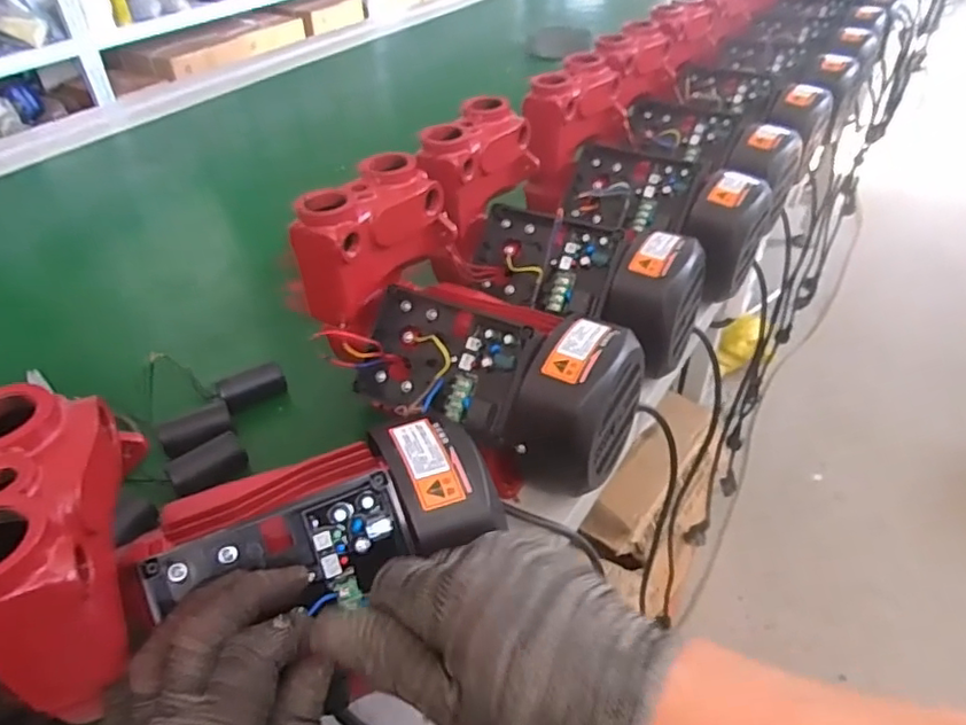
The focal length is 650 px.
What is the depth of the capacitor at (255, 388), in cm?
58.3
